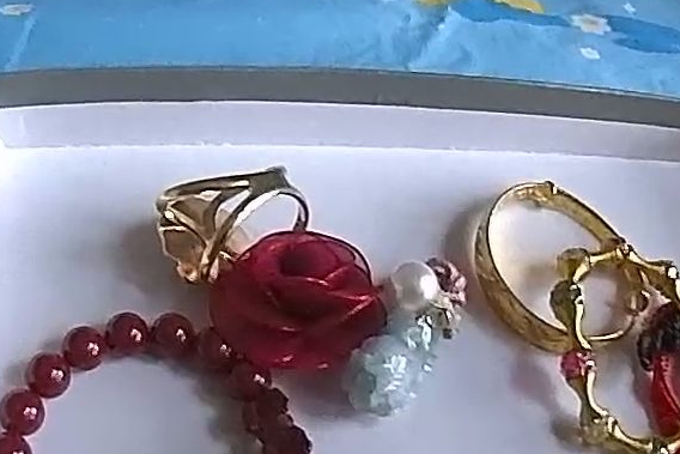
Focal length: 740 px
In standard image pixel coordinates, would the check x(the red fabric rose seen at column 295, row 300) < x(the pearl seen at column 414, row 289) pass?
Yes
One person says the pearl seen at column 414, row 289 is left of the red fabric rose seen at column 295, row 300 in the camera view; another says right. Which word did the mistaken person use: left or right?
Left
